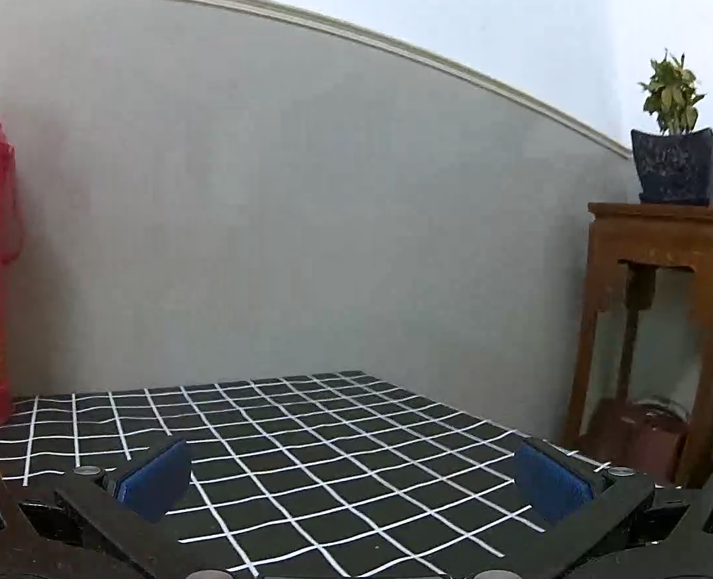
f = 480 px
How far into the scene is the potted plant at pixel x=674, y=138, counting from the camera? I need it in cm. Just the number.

80.3

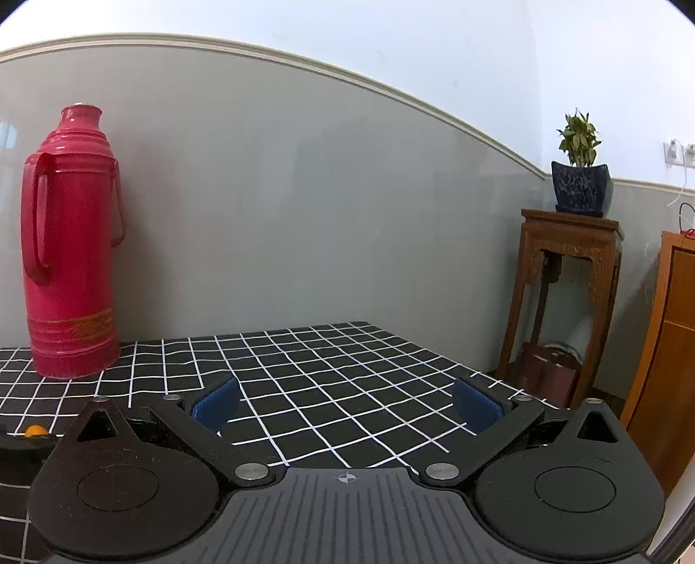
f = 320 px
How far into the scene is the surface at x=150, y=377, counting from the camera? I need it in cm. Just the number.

34.3

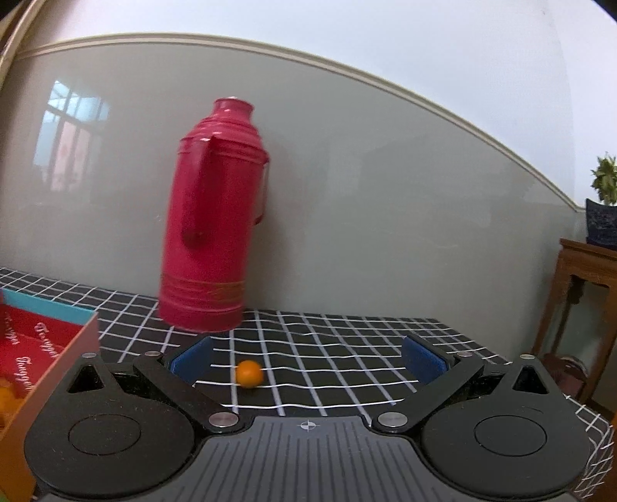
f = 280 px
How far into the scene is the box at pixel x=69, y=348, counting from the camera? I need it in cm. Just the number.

17.4

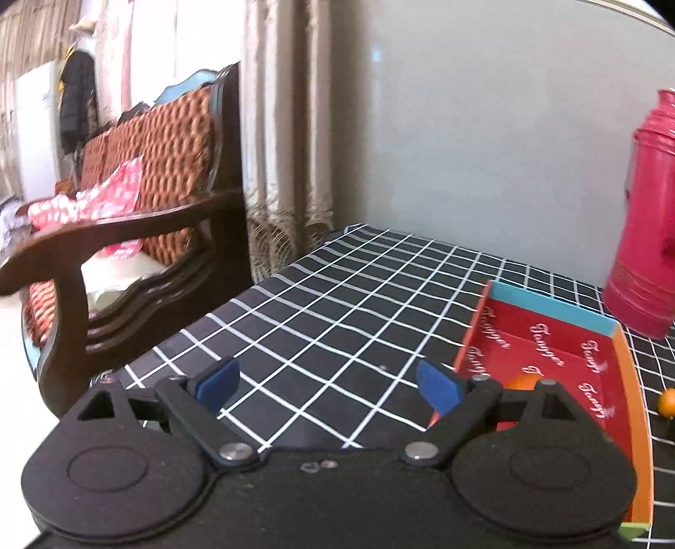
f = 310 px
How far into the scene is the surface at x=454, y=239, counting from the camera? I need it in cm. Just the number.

55.2

